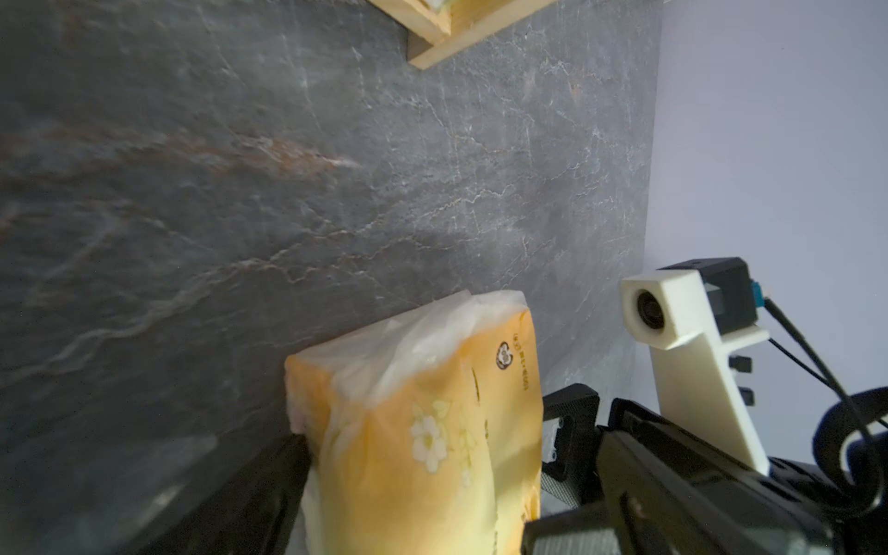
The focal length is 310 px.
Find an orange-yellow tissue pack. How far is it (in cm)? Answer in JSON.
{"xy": [408, 461], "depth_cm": 8.5}
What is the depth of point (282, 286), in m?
0.101
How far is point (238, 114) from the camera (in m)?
0.089
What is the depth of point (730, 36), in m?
0.486
